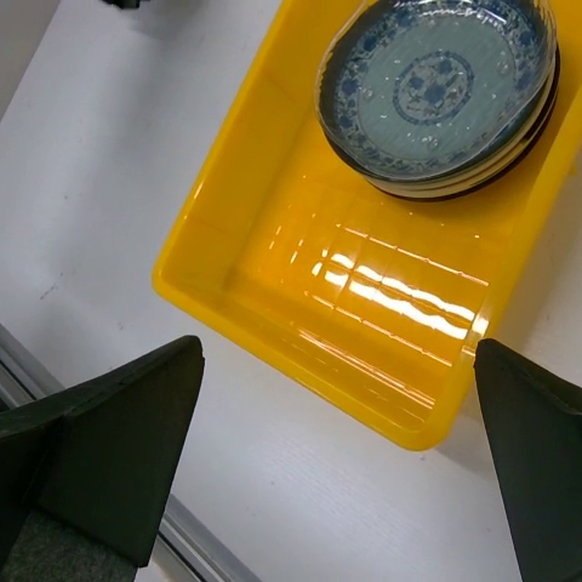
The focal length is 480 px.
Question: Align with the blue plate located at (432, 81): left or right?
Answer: right

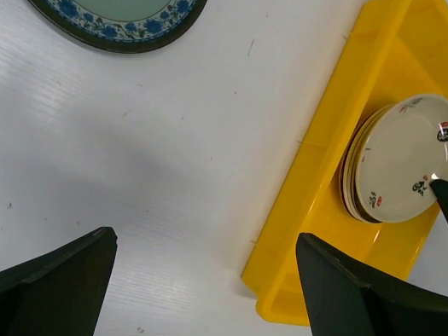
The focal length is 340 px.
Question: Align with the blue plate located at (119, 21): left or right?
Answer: left

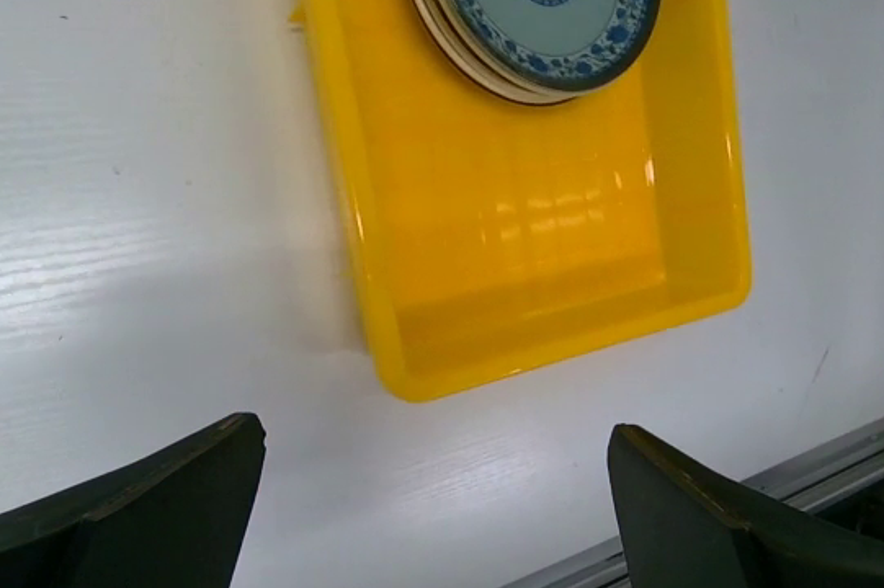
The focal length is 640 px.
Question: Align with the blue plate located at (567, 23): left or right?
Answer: right

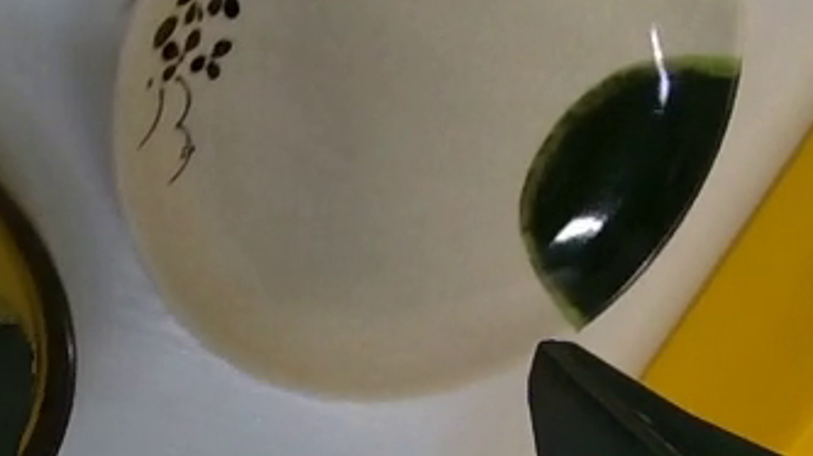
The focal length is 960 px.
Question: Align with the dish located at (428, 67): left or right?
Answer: right

